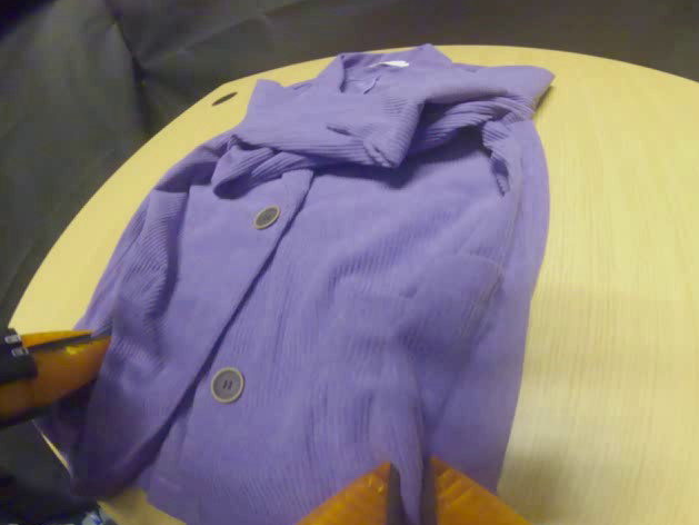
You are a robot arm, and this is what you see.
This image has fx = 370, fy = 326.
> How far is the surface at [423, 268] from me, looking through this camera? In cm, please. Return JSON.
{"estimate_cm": 18.6}
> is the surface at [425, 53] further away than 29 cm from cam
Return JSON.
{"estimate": true}
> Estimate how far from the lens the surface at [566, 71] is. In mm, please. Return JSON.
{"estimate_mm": 346}
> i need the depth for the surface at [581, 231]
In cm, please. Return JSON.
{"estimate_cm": 18.0}
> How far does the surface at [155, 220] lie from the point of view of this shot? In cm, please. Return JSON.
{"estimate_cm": 27.9}
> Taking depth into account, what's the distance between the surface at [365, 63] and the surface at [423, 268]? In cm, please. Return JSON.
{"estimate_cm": 43.6}
